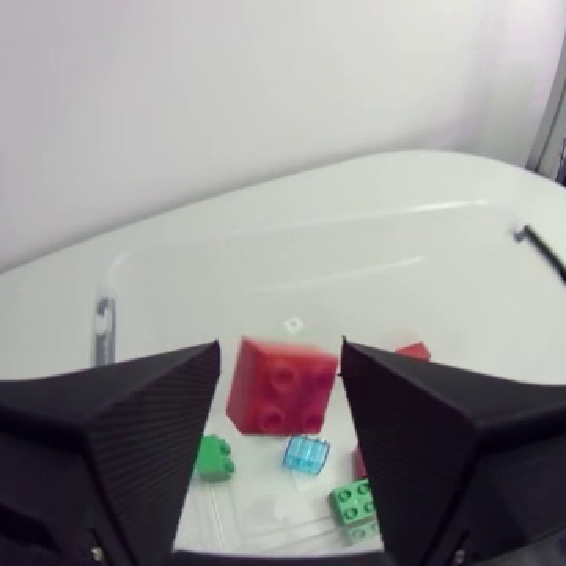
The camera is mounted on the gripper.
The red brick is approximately 2.9 cm in width.
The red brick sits 9.6 cm from the camera.
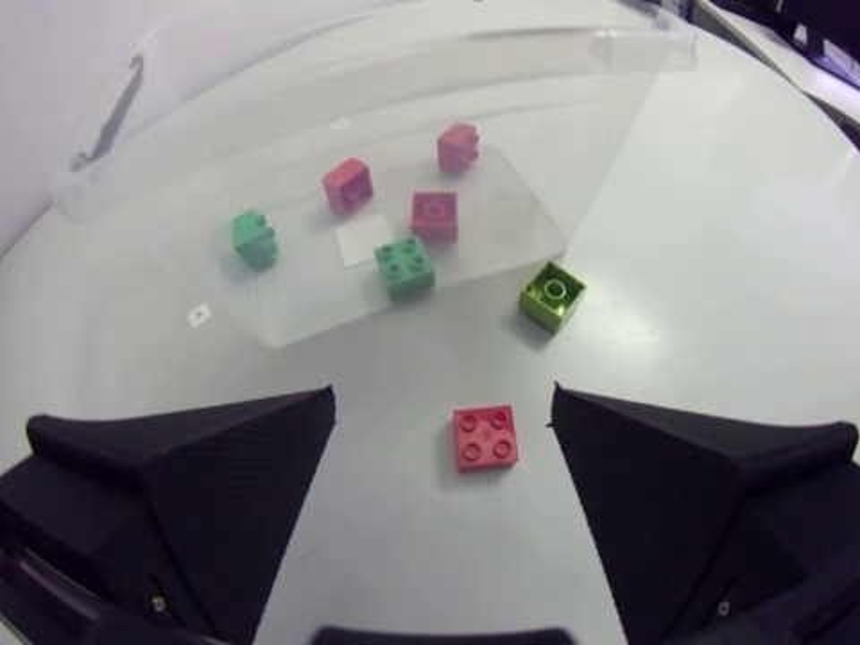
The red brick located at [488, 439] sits 20.1 cm from the camera.
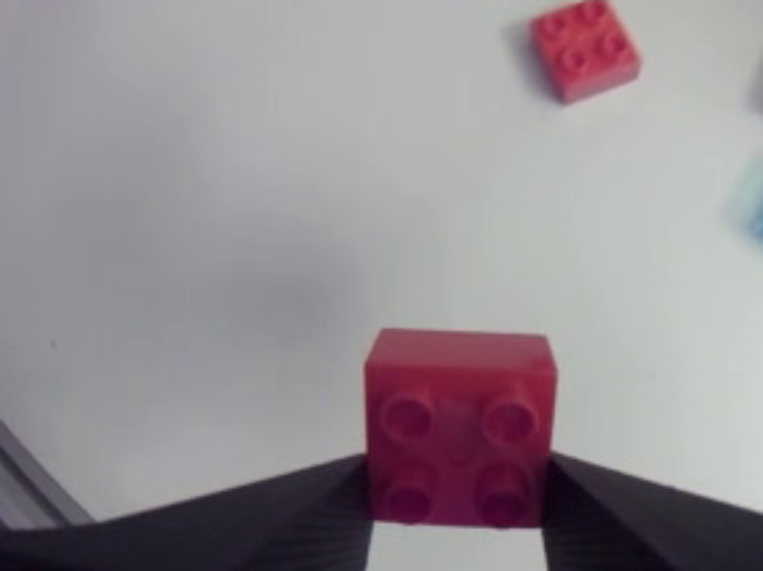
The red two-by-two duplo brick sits 9.5 cm from the camera.
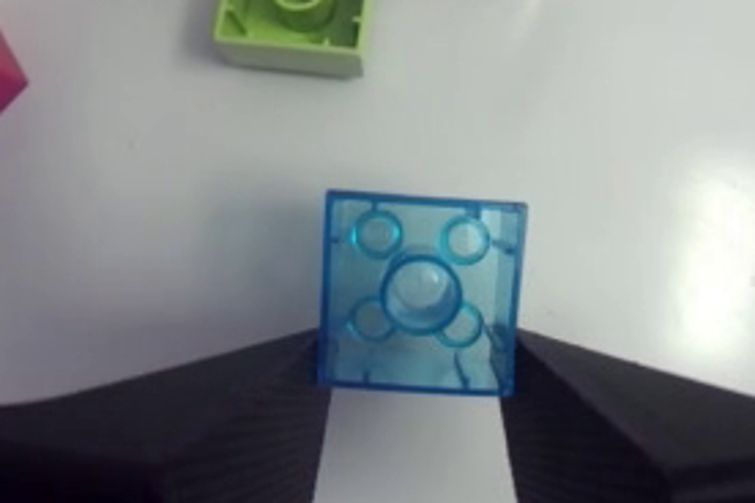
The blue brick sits 9.5 cm from the camera.
